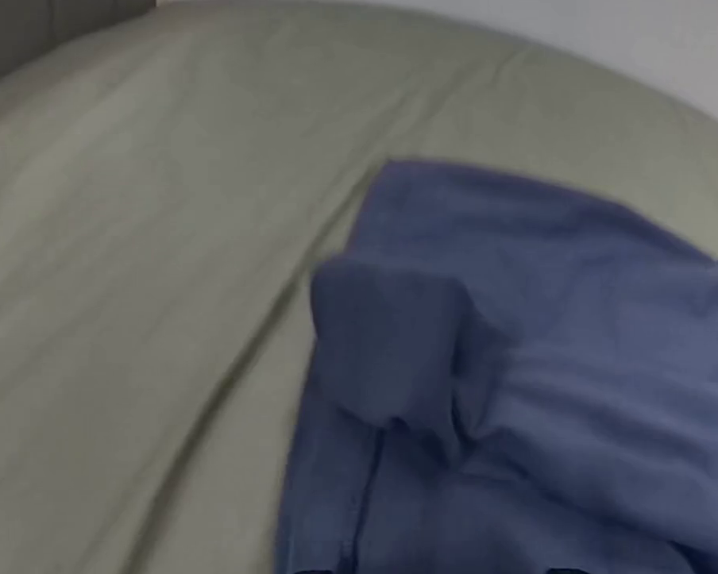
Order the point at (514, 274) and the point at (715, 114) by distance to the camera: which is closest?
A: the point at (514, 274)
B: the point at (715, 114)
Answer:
A
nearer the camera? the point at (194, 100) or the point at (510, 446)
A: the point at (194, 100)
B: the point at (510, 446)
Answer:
B
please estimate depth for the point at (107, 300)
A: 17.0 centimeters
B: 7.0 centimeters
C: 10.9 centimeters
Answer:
A
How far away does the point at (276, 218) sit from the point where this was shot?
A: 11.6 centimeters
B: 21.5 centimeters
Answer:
B
